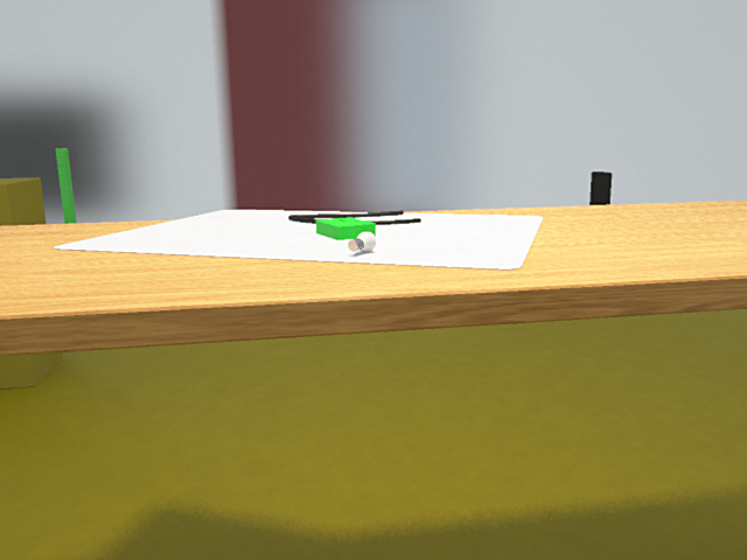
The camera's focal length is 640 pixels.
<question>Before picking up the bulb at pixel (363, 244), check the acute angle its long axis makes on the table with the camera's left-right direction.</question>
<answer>57°</answer>
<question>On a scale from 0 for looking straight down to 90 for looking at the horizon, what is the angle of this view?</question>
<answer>77°</answer>
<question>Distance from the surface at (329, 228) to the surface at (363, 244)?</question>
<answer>12 cm</answer>
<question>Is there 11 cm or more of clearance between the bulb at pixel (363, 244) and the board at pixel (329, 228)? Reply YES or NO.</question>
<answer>NO</answer>
